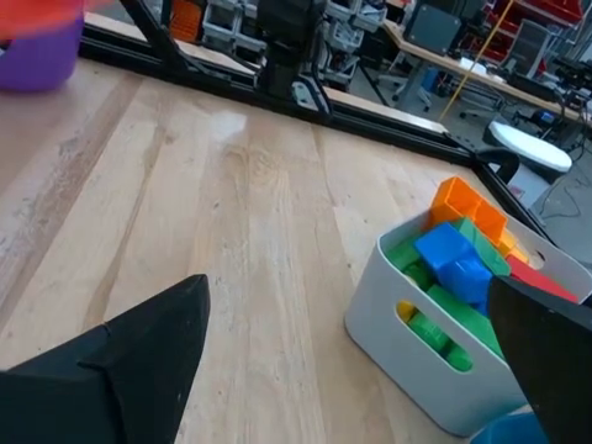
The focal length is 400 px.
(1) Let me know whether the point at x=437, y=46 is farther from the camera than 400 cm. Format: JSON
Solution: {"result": false}
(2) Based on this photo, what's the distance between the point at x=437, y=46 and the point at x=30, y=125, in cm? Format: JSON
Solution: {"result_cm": 213}
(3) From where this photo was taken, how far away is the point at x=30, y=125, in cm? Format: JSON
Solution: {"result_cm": 37}
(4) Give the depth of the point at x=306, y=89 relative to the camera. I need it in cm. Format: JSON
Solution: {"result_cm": 58}
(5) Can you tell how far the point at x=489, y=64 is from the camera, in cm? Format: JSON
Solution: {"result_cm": 226}
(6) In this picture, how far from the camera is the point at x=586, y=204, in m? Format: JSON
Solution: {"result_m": 3.56}
